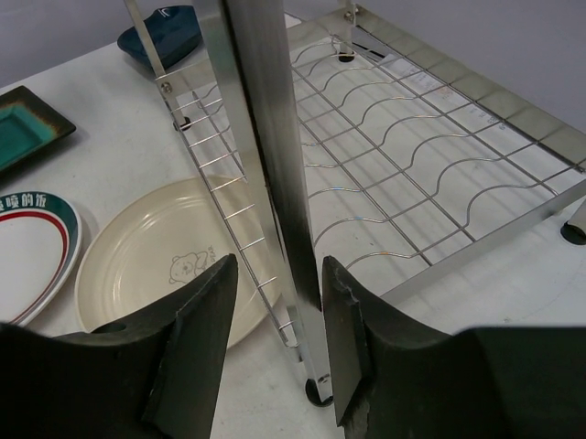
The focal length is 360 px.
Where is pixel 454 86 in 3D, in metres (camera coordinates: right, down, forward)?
(0.173, -0.149, 0.382)

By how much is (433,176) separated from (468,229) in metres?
0.072

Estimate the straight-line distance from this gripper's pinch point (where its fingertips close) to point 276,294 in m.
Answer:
0.172

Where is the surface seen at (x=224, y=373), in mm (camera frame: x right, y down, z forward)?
(-54, 117, 282)

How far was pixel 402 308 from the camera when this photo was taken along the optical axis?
0.967 ft

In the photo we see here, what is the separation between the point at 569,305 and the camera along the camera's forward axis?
279 mm

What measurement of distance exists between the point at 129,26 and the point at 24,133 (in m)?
0.347

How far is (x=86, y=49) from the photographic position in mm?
705

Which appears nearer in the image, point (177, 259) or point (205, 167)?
point (177, 259)

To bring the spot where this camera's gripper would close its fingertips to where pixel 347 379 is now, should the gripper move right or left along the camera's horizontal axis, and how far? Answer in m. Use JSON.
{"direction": "right", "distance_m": 0.018}

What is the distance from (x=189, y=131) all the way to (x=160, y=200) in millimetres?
139

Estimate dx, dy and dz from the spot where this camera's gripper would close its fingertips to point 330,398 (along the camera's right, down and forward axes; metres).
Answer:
(0.033, 0.108, 0.107)

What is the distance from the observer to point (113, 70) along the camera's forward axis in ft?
2.028

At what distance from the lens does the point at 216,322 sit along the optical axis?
0.110 metres

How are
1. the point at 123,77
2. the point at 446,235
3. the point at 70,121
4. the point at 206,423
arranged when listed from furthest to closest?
the point at 123,77 → the point at 70,121 → the point at 446,235 → the point at 206,423

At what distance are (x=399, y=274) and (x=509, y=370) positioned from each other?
29.3 cm

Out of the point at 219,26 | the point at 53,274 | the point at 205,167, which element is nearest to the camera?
the point at 219,26

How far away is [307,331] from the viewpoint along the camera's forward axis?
0.147 meters

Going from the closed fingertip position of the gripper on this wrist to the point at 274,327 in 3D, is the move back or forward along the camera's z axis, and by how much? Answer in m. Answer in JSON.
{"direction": "forward", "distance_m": 0.150}

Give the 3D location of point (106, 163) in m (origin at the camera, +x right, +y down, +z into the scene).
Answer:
(-0.242, -0.080, 0.462)

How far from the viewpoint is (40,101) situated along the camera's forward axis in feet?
1.761

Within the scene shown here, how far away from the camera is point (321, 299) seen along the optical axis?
5.29 inches

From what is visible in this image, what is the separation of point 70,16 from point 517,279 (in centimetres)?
82.4

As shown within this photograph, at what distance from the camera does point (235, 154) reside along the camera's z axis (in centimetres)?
43.7

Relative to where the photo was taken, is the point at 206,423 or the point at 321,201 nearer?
the point at 206,423

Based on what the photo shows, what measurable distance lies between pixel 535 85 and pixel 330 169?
24.4cm

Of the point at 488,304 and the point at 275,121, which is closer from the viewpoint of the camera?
the point at 275,121
